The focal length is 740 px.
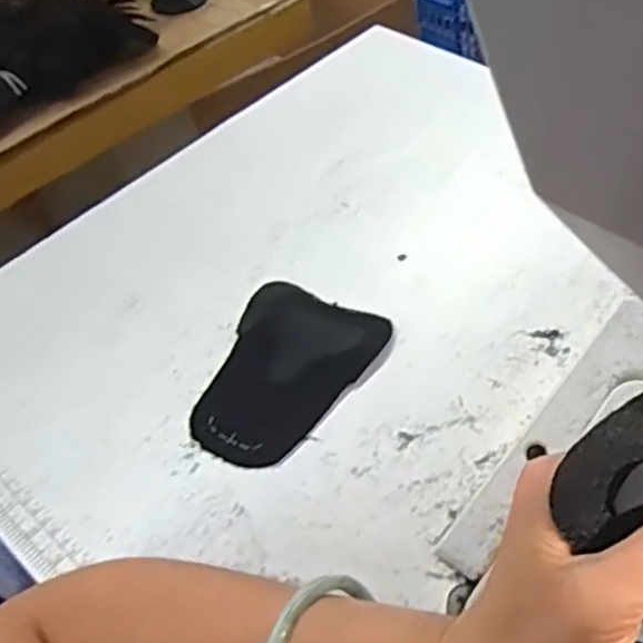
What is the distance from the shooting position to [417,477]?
437mm

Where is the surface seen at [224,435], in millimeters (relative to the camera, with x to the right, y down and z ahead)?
(-55, 68, 476)

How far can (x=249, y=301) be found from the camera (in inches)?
21.17

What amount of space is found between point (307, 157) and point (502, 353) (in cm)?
24.8

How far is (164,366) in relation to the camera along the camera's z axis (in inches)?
20.48

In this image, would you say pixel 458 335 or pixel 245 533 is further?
pixel 458 335

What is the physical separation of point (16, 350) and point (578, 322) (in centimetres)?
38.5

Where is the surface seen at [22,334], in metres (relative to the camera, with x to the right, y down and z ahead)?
(-0.202, 0.007, 0.567)

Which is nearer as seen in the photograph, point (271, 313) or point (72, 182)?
point (271, 313)

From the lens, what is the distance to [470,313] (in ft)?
1.645

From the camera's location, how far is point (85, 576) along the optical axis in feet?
1.177

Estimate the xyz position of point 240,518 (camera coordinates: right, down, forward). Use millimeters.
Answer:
(-43, 111, 446)

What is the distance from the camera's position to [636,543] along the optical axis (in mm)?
204

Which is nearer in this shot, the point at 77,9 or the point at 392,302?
the point at 392,302

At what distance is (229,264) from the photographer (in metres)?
0.558

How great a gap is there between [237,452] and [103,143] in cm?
40.1

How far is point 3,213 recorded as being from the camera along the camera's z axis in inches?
28.50

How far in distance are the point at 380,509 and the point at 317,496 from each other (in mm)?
38

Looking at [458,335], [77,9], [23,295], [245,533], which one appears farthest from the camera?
[77,9]

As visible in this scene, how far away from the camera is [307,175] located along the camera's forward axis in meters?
0.604

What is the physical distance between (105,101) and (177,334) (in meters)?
0.306

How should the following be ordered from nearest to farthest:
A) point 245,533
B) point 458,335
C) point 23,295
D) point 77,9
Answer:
1. point 245,533
2. point 458,335
3. point 23,295
4. point 77,9

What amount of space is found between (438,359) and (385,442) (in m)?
0.068
